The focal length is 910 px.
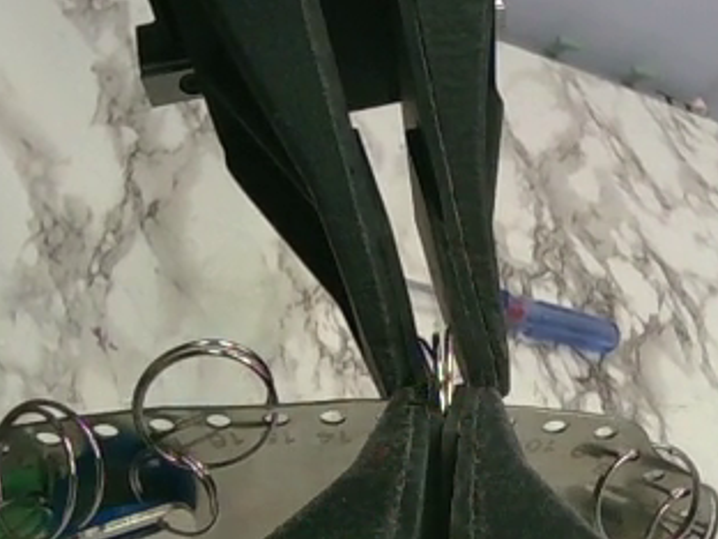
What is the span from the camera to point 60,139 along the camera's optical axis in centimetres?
49.6

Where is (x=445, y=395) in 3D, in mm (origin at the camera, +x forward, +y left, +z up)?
(134, -13, -19)

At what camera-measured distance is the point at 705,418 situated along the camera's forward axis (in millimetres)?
594

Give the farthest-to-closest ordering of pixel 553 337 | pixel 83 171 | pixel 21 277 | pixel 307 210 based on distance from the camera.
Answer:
pixel 553 337
pixel 83 171
pixel 21 277
pixel 307 210

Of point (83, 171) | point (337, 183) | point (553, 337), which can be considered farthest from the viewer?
point (553, 337)

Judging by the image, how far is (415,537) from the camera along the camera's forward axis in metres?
0.084

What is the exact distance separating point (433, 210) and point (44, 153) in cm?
37.6

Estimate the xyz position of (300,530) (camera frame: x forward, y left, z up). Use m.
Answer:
(0.088, 0.005, -0.025)

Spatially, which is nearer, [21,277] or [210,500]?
[210,500]

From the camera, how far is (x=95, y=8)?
574 millimetres

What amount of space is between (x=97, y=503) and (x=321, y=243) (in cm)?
6.1

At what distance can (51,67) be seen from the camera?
1.720 feet

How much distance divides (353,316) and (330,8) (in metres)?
0.054

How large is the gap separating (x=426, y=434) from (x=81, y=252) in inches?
14.47

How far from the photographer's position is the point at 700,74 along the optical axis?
94.4cm

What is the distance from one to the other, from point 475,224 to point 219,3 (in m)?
0.052

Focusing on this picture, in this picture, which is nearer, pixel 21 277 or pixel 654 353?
pixel 21 277

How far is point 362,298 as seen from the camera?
0.148 meters

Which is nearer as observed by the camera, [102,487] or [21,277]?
[102,487]

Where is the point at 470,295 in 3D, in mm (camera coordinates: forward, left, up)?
(150, -19, -4)

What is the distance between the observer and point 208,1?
141 millimetres

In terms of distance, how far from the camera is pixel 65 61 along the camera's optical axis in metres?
0.534
